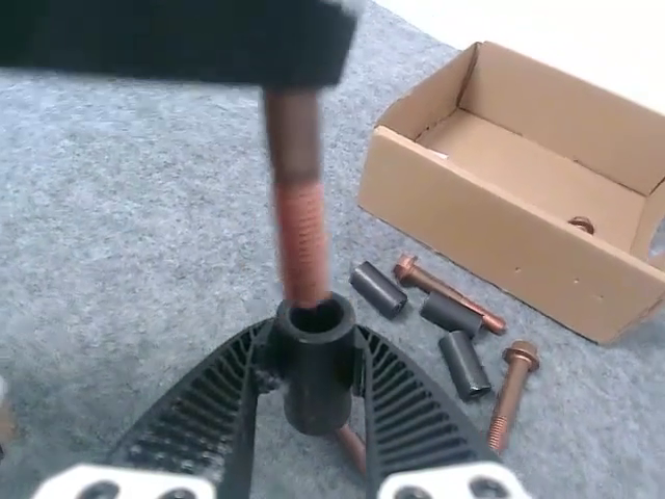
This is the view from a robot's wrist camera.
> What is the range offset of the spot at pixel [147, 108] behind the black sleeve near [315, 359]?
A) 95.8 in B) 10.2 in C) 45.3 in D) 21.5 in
B
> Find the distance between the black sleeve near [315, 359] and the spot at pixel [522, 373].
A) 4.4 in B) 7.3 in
B
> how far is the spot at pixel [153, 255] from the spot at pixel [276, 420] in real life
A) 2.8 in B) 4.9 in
B
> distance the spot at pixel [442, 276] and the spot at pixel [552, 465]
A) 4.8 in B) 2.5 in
A
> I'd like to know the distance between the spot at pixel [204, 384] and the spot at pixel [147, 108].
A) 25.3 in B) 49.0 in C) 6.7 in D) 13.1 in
D
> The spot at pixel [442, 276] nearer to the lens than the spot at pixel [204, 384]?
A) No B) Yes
A
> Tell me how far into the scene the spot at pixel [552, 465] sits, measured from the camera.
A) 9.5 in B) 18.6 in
A
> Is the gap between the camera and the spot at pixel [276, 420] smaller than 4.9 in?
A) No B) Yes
A
